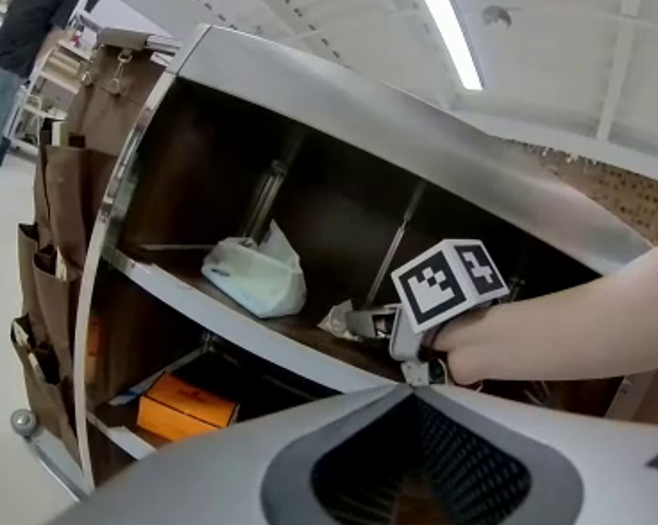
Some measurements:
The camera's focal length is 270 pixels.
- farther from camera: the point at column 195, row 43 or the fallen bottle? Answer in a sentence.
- I can't answer that: there isn't a fallen bottle in the photo.
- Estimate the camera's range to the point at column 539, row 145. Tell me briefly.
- Somewhere near 1842 millimeters.
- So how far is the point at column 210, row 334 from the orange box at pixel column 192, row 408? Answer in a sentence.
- I'd say 375 millimeters.
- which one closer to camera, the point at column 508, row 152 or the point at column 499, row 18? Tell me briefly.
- The point at column 508, row 152.
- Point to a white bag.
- column 256, row 279
